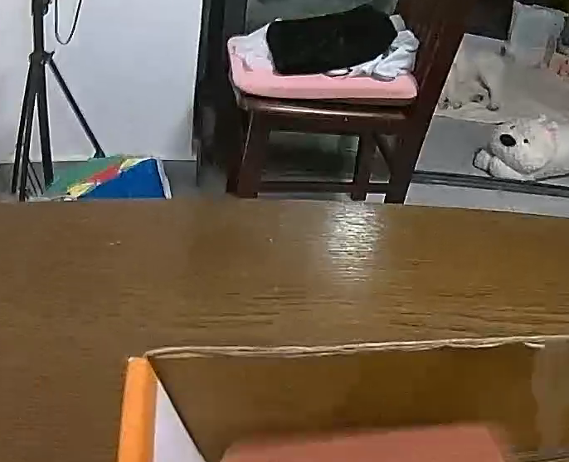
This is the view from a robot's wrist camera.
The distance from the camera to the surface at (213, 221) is 1 foot.
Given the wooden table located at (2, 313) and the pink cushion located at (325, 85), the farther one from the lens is the pink cushion.
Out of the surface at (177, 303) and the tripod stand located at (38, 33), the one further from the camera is the tripod stand located at (38, 33).
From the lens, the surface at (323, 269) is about 1 foot away.
